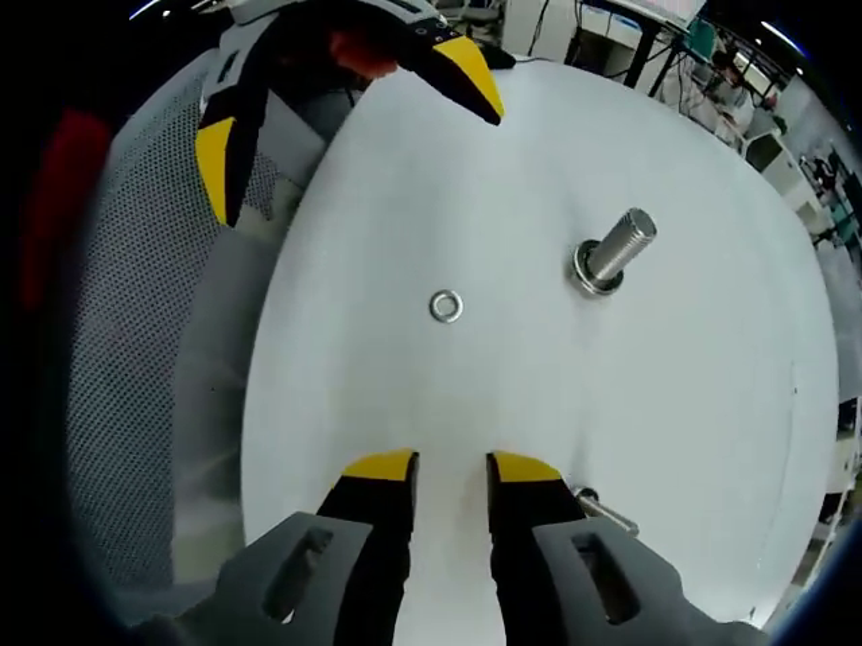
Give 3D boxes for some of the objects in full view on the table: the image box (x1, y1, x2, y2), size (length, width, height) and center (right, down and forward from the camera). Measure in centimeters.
- large metal bolt: [572, 209, 657, 296], [3.3, 2.4, 6.5], [9.4, -3.6, 13.1] cm

